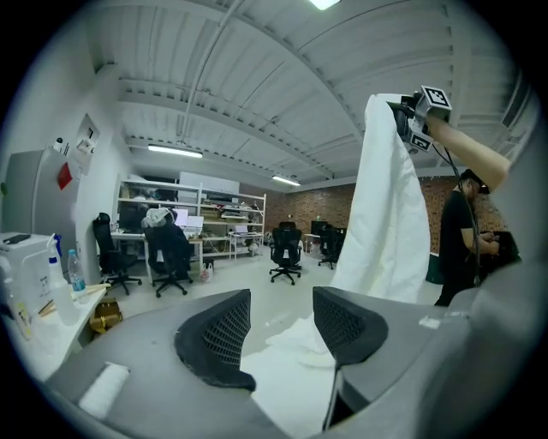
<question>The spot at (288,153) is how far from the camera? No need to be exact. Spell it out.</question>
<answer>Two hundred seventy-seven centimetres</answer>
<question>Depth of the spot at (346,195) from the viewer? No need to be exact. Spell it out.</question>
<answer>Three hundred seventy-six centimetres</answer>
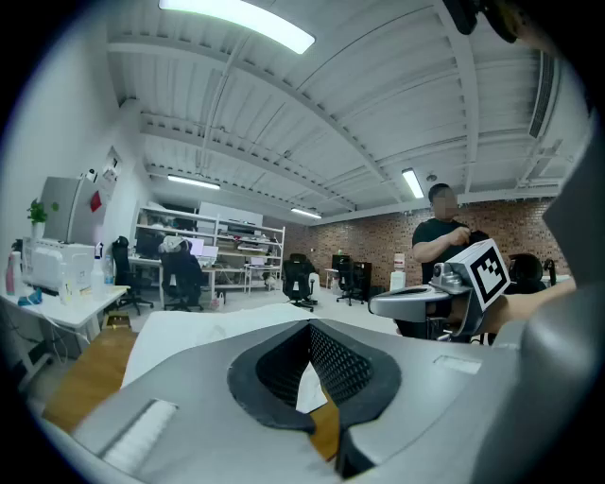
<question>The spot at (226,194) is how far from the camera? No need to be exact. Spell it out.</question>
<answer>Three hundred seventy-two centimetres</answer>
<question>Depth of the spot at (184,193) from the viewer? No need to be exact. Spell it out.</question>
<answer>Three hundred three centimetres</answer>
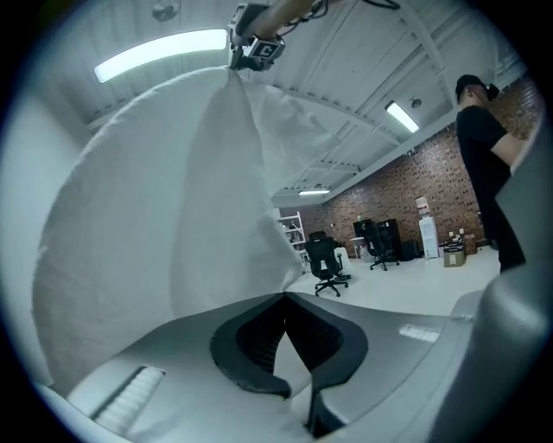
<question>The spot at (334,168) is how far from the camera? No need to be exact. Spell it out.</question>
<answer>Three hundred twenty-six centimetres</answer>
<question>Depth of the spot at (323,234) from the viewer? No need to be exact. Spell it out.</question>
<answer>Two hundred twelve centimetres</answer>
